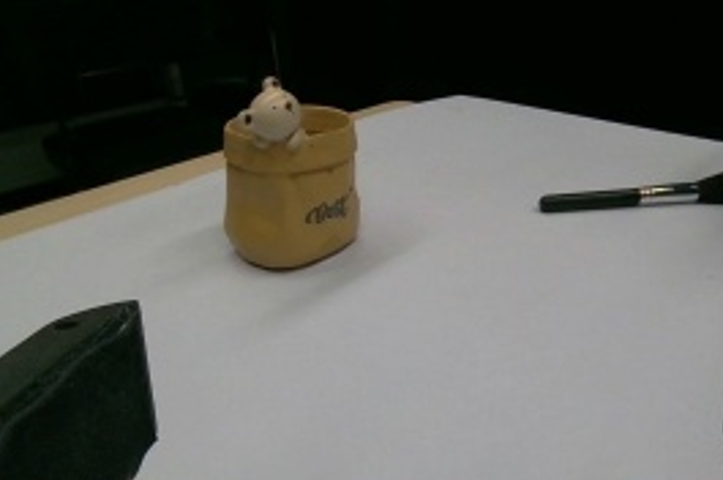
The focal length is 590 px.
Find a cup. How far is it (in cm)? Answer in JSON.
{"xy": [290, 189], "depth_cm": 32.7}
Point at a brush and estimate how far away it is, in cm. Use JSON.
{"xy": [637, 195], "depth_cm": 42.6}
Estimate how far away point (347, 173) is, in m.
0.350
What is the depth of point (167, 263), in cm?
36.3
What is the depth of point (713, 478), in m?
0.218
